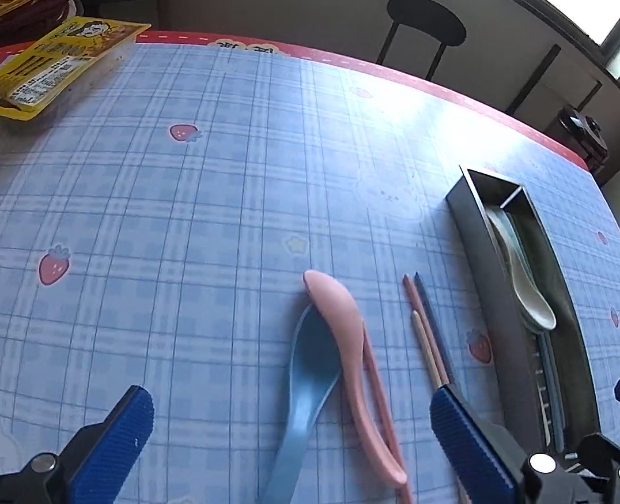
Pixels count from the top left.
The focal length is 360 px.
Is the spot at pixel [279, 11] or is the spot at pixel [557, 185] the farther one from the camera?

The spot at pixel [279, 11].

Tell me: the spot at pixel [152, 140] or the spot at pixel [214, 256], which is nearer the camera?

The spot at pixel [214, 256].

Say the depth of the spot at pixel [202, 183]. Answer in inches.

10.4 inches.

